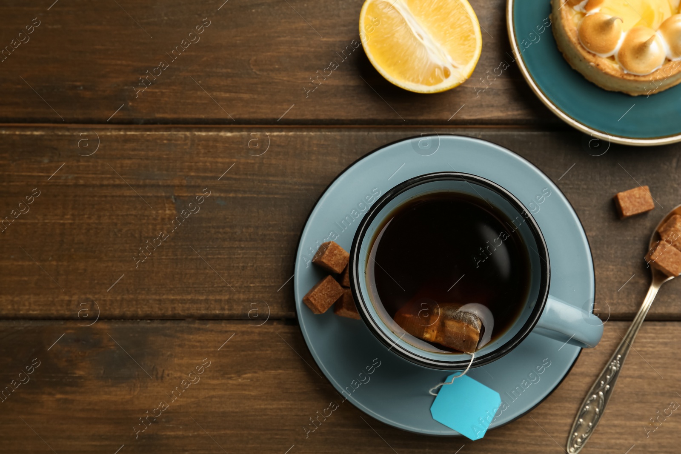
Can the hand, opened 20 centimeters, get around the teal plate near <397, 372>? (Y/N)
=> Y
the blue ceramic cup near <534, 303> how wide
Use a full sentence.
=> Width-wise, the blue ceramic cup near <534, 303> comes in at 8.9 centimeters.
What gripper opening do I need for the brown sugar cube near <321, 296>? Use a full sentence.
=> A grasp on the brown sugar cube near <321, 296> requires a jaw opening of about 1.3 centimeters.
